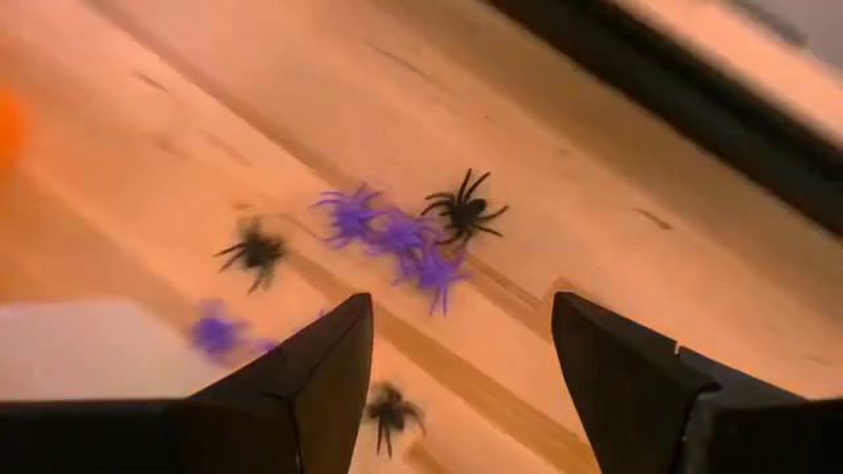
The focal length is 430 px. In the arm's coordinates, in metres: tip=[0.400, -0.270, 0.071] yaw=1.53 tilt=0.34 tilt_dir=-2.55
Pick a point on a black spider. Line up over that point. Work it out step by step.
Black spider: at (464, 211)
Spot straight below the gripper: (490, 267)
Error right in the image ≈ -0.011 m
Error up in the image ≈ 0.024 m
Image right, in the arm's axes = (cos(yaw), sin(yaw)) = (cos(1.53), sin(1.53)) = (0.041, 0.999)
Image up, in the arm's axes = (-sin(yaw), cos(yaw)) = (-0.999, 0.041)
Move = error right · image right + error up · image up = -0.011 · (0.041, 0.999) + 0.024 · (-0.999, 0.041) = (-0.024, -0.010) m
Target = tip + move = (0.400, -0.270) + (-0.024, -0.010) = (0.376, -0.280) m
Length of the move = √((-0.024)² + (-0.010)²) = 0.026 m
Lined up before moving (within 0.02 m)? 0.026 ≥ 0.02, so no
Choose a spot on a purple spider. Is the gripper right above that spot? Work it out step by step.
Purple spider: at (352, 215)
Spot straight below the gripper: (490, 267)
Error right in the image ≈ -0.060 m
Error up in the image ≈ 0.022 m
Image right, in the arm's axes = (cos(yaw), sin(yaw)) = (cos(1.53), sin(1.53)) = (0.041, 0.999)
Image up, in the arm's axes = (-sin(yaw), cos(yaw)) = (-0.999, 0.041)
Move = error right · image right + error up · image up = -0.060 · (0.041, 0.999) + 0.022 · (-0.999, 0.041) = (-0.024, -0.059) m
Target = tip + move = (0.400, -0.270) + (-0.024, -0.059) = (0.376, -0.329) m
Length of the move = √((-0.024)² + (-0.059)²) = 0.064 m
Lined up (within 0.02 m)? 0.064 ≥ 0.02, so no
